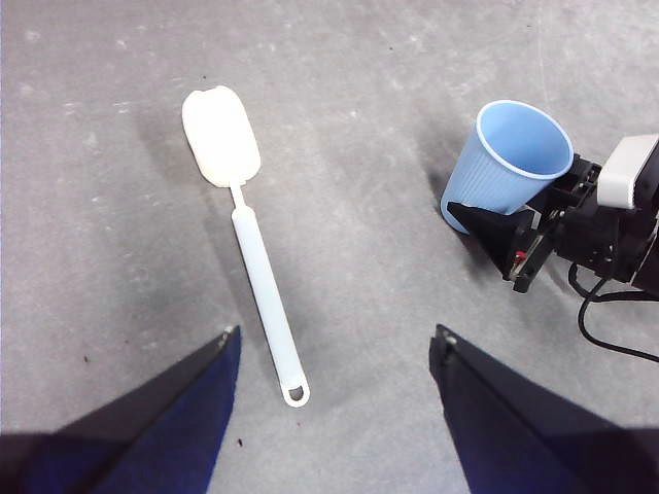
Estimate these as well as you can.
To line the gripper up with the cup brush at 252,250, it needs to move 69 millimeters to the left.
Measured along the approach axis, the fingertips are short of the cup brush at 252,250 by 239 millimeters.
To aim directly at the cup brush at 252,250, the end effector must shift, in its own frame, down.
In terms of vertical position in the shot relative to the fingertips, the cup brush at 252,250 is further up.
